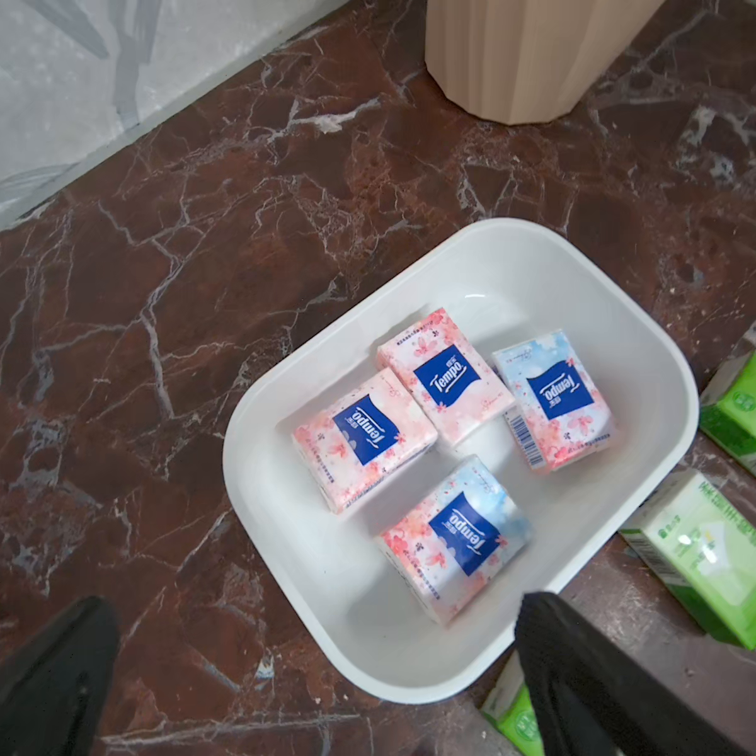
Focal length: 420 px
Query: sideways move needed to align with the pink packet near (x=374, y=429)?
(1) right: 3.6 cm (2) left: 3.6 cm
Result: (1)
Query: distance from camera to the box near (x=559, y=418)?
(1) 76.6 cm (2) 14.8 cm (3) 25.6 cm (4) 44.3 cm
Result: (3)
Query: Still short of the pink packet near (x=374, y=429) after the jaws advance 9 cm straight ahead?
(1) Yes (2) No
Result: (1)
Query: What is the depth value of the green packet near (x=718, y=565)?
(1) 23.3 cm (2) 35.7 cm
Result: (1)
Query: Would the gripper have to move left or right to meet the box near (x=559, y=418)?
(1) left (2) right
Result: (2)
